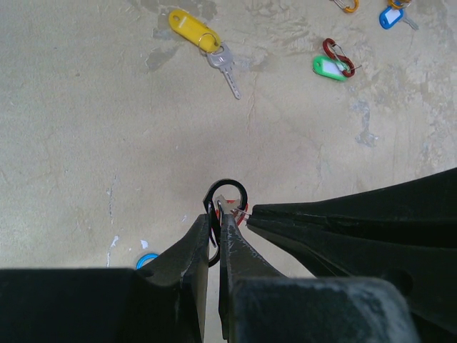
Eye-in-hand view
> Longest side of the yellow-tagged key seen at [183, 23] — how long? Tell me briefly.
About 49 mm.
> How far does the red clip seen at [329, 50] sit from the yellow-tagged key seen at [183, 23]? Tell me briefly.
Estimated: 163 mm.
